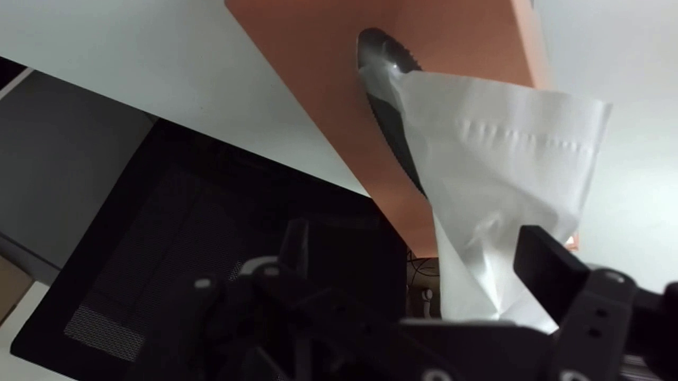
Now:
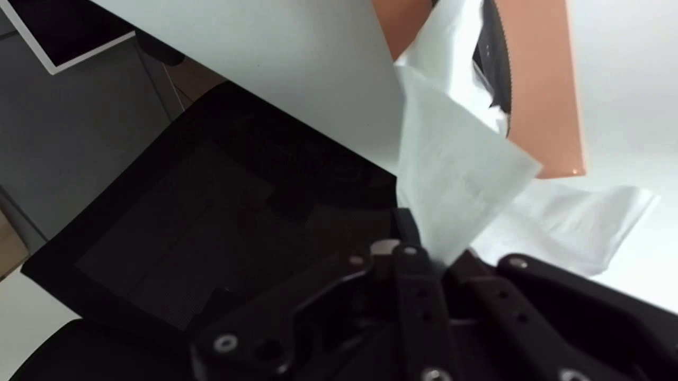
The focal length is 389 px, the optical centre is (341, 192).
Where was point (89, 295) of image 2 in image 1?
[85, 360]
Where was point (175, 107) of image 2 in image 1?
hidden
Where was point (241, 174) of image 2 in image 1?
[216, 198]
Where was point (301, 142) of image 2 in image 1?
hidden
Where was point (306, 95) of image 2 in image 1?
[262, 134]
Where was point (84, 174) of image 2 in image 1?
[66, 189]
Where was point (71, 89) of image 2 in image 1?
[26, 106]
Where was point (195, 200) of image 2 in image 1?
[174, 236]
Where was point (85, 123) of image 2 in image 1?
[51, 138]
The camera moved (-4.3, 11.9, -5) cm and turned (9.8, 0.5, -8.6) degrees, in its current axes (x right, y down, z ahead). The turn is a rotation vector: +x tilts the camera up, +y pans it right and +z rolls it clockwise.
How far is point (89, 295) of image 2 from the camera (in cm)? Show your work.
Match in image 1: (85, 360)
Lens distortion: small
Without the rotation = (85, 360) rotated by (-9.8, -0.5, 8.6) degrees = (28, 401)
Shift in y = 401 − 295 = 106 px
Pixels from centre = 401 − 192 = 209 px
Depth = (focal length × move down − pixels from centre × move ahead) / shift = (389 × 11.9 − 209 × (-5)) / 106 = (4629.1 − (-1045)) / 106 = 5674.1 / 106 = 53.5 cm
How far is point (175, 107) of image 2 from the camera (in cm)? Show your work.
Match in image 1: hidden, so can't triangulate
Estimated depth ≈ 146.1 cm
